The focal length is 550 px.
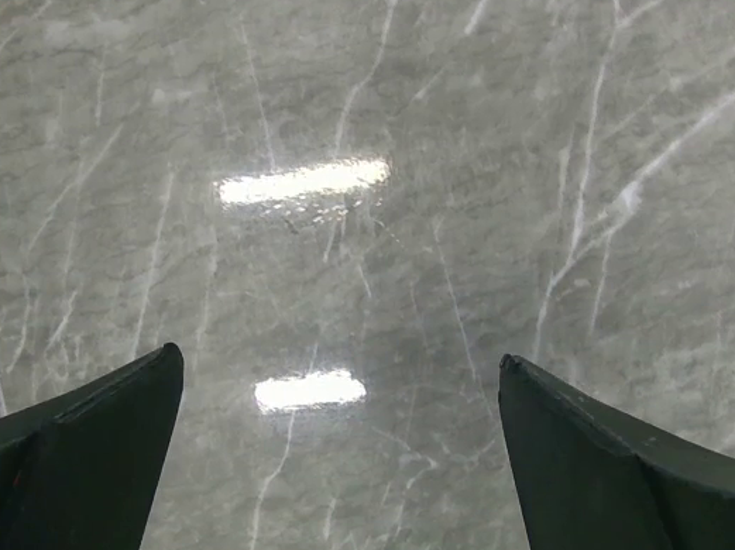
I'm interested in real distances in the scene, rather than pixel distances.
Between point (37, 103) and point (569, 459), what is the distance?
0.346 metres

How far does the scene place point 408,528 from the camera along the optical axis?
337mm

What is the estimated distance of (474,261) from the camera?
0.323 meters

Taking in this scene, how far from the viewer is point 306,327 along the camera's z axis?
32.8 cm

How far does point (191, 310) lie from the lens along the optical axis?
12.94 inches

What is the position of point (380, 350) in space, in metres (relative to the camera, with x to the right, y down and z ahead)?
(0.007, 0.045, 0.328)

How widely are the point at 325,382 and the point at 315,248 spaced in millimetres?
81

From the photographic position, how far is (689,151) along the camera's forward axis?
31.6 centimetres

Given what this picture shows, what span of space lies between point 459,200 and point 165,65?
0.185 metres

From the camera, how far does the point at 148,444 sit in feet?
0.412

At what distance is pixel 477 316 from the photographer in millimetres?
326

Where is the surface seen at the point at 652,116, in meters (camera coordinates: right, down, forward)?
(0.160, -0.089, 0.314)

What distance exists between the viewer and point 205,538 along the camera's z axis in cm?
34.0

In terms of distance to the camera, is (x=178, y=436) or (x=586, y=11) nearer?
(x=586, y=11)

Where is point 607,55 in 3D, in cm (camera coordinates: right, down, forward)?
(13.4, -12.2, 31.3)

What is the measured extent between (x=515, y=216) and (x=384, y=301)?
90 mm

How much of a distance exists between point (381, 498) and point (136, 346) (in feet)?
0.581

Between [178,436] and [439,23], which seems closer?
[439,23]

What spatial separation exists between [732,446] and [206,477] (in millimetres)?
322

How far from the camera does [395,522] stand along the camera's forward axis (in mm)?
337
